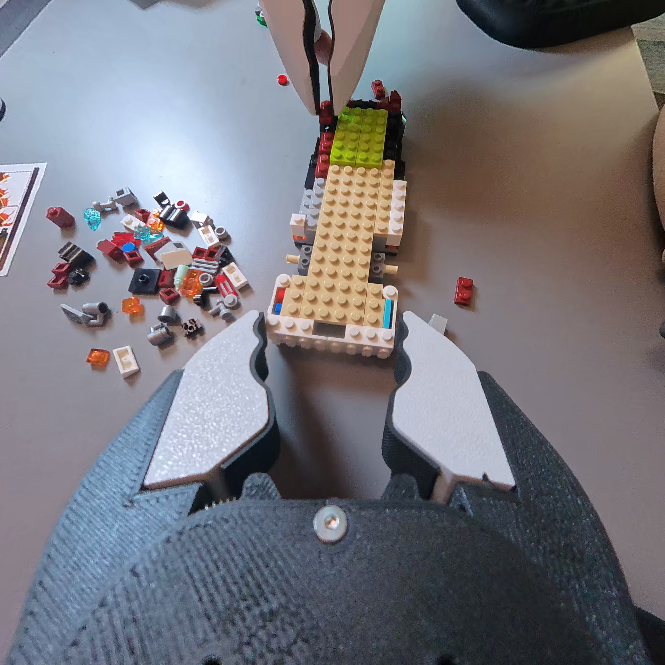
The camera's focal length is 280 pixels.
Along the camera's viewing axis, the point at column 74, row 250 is 17.4 centimetres out.
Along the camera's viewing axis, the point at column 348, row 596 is 4.2 centimetres out.
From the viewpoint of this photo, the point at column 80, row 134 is 22.0 centimetres away.
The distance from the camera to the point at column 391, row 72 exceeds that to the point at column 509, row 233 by 5.8 centimetres.
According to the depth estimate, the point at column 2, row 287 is 17.3 centimetres from the camera.
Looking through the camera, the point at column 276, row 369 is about 15.2 centimetres away.
